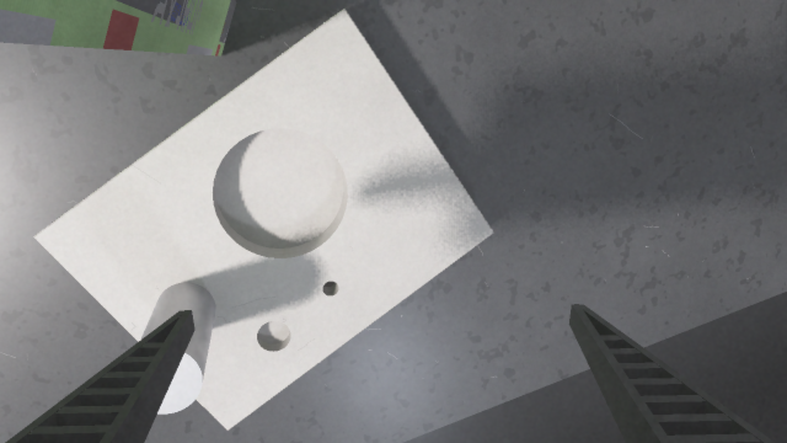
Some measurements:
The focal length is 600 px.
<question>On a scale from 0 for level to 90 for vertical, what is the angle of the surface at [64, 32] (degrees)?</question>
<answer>90 deg</answer>
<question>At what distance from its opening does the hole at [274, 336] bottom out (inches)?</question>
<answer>0.3 in</answer>
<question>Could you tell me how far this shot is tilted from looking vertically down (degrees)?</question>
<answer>19 deg</answer>
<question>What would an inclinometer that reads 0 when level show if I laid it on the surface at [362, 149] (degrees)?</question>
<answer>0 deg</answer>
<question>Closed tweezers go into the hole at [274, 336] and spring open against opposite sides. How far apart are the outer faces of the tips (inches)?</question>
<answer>0.6 in</answer>
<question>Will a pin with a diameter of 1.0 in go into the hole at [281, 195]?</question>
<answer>yes</answer>
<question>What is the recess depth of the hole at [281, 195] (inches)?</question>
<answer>0.5 in</answer>
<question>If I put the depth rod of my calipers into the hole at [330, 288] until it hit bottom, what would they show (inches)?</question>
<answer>0.4 in</answer>
